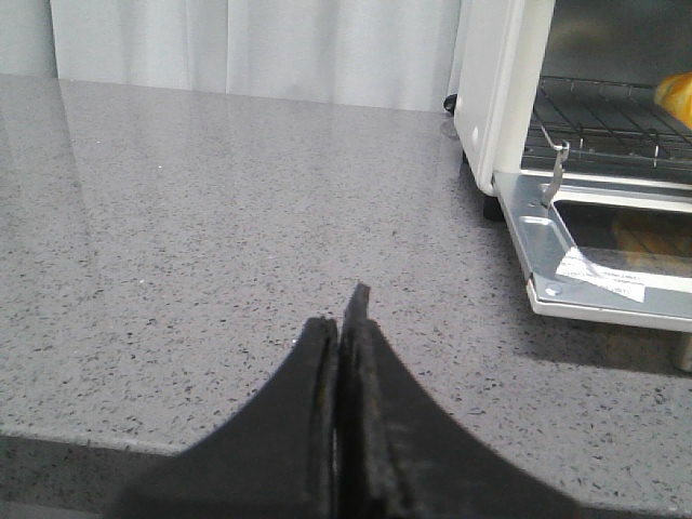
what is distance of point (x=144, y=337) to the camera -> I'd estimate 249 millimeters.
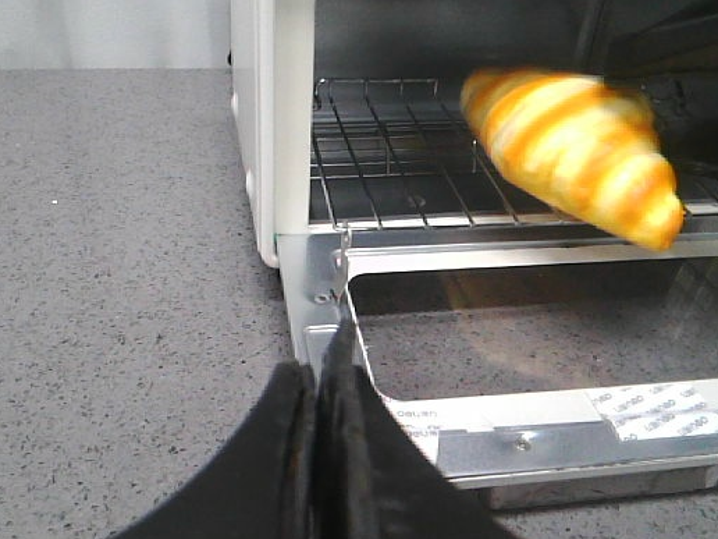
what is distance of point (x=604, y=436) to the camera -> I'd estimate 275 millimeters.
